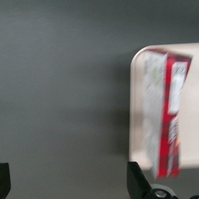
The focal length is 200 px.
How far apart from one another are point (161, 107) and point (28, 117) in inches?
10.51

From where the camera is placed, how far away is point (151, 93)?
0.37 meters

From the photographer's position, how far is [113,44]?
388 mm

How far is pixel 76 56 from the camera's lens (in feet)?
1.27

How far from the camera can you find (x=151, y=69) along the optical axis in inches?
14.41

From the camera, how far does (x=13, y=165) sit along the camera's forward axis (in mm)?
447

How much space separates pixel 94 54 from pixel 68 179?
292mm

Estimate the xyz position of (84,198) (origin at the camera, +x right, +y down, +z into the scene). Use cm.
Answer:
(-3.8, 24.1, 48.6)

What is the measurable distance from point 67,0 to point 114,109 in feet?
0.76

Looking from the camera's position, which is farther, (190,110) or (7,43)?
(190,110)

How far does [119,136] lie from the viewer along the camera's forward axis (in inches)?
17.52

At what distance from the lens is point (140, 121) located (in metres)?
0.44

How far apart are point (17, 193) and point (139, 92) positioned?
1.231ft

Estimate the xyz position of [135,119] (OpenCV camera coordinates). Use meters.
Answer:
(0.076, 0.042, 0.434)

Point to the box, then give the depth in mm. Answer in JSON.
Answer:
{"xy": [168, 117], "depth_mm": 318}

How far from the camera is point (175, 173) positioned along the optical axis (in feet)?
1.18

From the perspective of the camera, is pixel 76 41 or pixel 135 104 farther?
pixel 135 104

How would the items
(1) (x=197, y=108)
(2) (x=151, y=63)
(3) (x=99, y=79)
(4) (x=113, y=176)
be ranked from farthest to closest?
1. (4) (x=113, y=176)
2. (1) (x=197, y=108)
3. (3) (x=99, y=79)
4. (2) (x=151, y=63)
